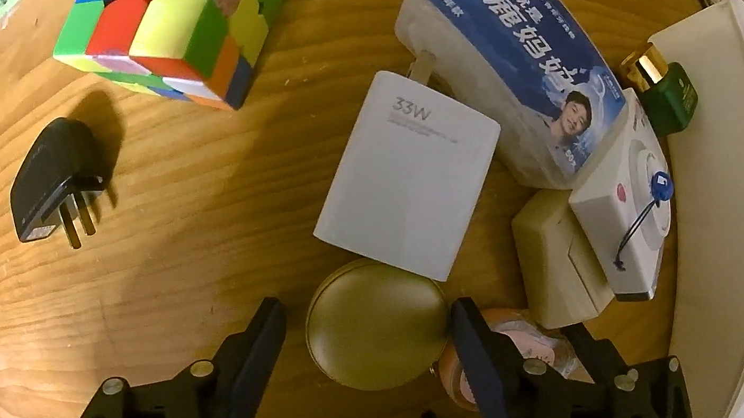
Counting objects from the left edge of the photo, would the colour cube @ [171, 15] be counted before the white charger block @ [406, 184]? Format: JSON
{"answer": "yes"}
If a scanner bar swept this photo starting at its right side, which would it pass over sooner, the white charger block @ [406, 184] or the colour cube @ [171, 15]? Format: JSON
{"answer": "the white charger block"}
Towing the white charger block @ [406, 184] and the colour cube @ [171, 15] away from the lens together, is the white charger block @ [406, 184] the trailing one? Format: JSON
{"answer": "no"}
